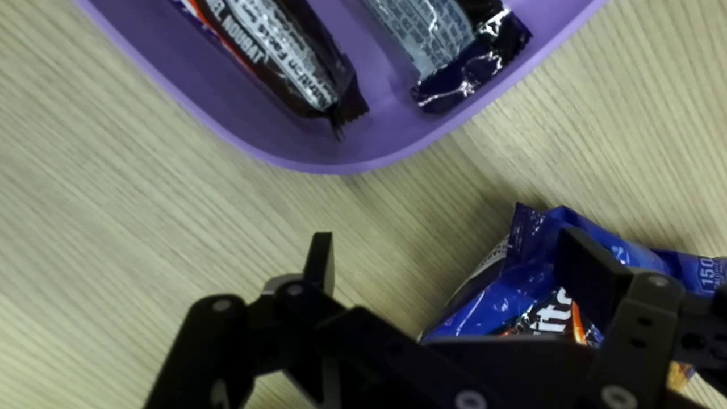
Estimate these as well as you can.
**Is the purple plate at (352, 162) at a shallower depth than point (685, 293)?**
nope

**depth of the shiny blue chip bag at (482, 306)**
170 mm

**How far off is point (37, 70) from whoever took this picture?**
161 mm

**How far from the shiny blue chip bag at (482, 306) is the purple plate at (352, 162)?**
79 mm

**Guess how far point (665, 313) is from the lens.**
97 mm

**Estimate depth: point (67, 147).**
173 mm

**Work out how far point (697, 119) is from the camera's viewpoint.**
193 mm

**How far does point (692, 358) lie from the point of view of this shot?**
115 mm

